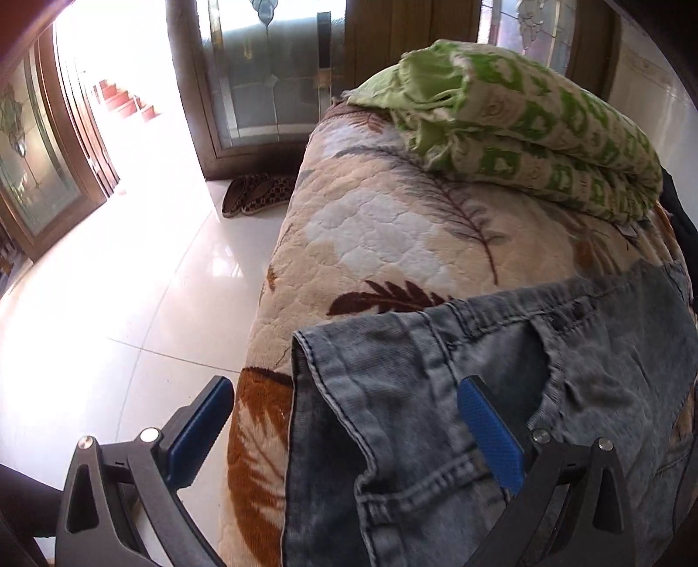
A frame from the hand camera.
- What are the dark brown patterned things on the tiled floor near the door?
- They are a pair of shoes or slippers.
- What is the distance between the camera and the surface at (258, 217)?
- The depth is 819 millimeters.
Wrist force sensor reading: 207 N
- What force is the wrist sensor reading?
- The wrist force sensor reads 207 N.
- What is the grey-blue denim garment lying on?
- a beige cover with brown leaves
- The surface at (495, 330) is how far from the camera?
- That's 137 millimeters.
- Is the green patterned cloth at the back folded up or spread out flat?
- folded up
